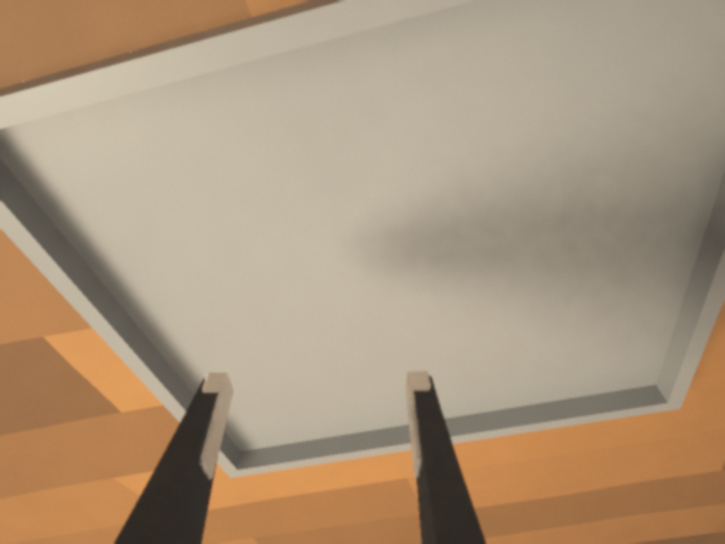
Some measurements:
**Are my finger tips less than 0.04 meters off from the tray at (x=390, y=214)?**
no

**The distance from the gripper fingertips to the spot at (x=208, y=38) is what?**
0.083 meters

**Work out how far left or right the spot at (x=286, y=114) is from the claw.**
0.009 meters to the left

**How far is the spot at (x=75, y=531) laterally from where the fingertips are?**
0.177 meters to the left

